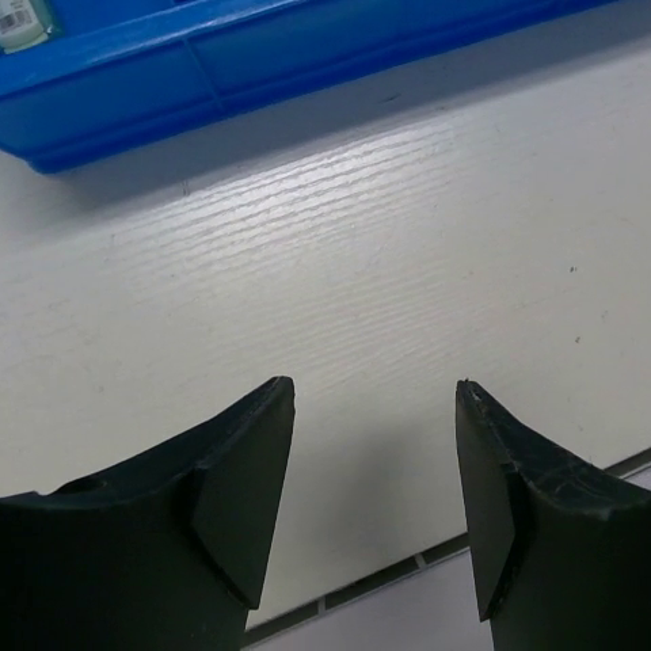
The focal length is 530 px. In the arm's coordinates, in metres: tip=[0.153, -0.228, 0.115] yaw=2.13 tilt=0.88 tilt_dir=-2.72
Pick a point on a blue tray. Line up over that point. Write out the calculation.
Blue tray: at (144, 71)
Where the gripper would land: (345, 363)
Offset right in the image: about -0.073 m
Offset up in the image: about 0.104 m
Image right, in the arm's axes = (cos(yaw), sin(yaw)) = (cos(2.13), sin(2.13)) = (-0.531, 0.848)
Image up, in the arm's axes = (-sin(yaw), cos(yaw)) = (-0.848, -0.531)
Move = offset right * image right + offset up * image up = -0.073 * (-0.531, 0.848) + 0.104 * (-0.848, -0.531) = (-0.049, -0.117) m
Goal = tip + move = (0.153, -0.228) + (-0.049, -0.117) = (0.104, -0.345) m
Length of the move = sqrt((-0.049)^2 + (-0.117)^2) = 0.127 m
Lined up to begin with (within 0.02 m)? 0.127 >= 0.02, so no
